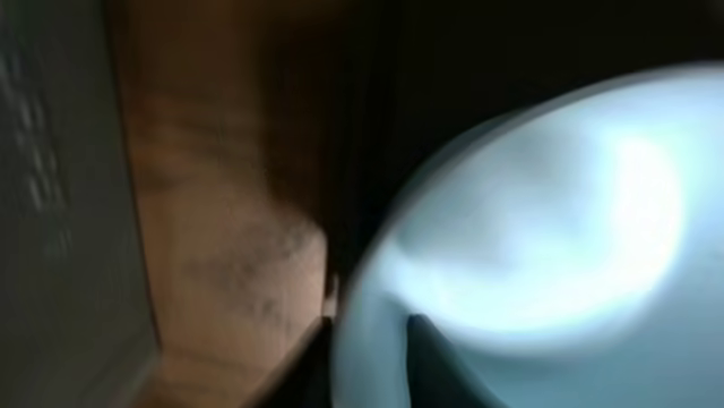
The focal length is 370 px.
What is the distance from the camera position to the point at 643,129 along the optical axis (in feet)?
0.32

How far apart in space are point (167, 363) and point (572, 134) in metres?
0.15

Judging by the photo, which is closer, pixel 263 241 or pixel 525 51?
pixel 525 51

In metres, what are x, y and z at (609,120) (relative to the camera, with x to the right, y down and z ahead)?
(0.064, -0.022, 0.095)

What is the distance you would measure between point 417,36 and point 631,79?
58mm

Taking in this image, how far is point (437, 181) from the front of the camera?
0.10m

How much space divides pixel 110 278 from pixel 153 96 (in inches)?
2.06

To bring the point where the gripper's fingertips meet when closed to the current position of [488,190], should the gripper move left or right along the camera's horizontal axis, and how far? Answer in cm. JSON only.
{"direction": "right", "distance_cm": 3.5}

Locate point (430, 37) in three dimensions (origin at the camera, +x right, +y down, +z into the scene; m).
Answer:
(0.017, -0.043, 0.095)

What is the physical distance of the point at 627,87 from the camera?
95 millimetres

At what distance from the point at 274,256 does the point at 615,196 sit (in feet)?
0.34

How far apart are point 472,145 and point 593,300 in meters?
0.07

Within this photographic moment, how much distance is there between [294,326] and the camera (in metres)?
0.13

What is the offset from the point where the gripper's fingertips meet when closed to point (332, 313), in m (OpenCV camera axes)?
(-0.010, 0.003, 0.030)

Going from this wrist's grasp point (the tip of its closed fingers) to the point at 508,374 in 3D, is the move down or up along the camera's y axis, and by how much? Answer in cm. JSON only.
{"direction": "down", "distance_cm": 2.3}

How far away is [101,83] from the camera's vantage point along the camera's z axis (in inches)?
3.67

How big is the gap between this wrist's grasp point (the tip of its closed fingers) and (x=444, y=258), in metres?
0.03

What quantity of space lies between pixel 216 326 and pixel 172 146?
6.5 cm

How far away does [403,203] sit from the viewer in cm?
10.7

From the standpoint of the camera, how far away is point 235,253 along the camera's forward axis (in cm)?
11.8

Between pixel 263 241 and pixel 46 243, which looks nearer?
pixel 46 243

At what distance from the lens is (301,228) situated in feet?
0.38

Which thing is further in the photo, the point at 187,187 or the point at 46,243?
the point at 187,187

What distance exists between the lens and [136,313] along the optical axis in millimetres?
118

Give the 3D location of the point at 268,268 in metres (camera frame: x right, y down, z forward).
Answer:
(-0.031, 0.021, 0.120)
